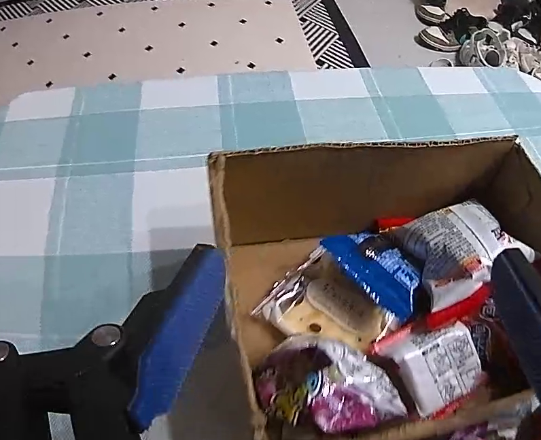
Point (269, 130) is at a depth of 382 mm.
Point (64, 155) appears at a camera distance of 349 mm.
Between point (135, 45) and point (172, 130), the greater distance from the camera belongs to point (135, 45).
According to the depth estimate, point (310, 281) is 280 mm from the camera.
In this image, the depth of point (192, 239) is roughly 316 mm.
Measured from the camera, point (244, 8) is 1297 mm away.
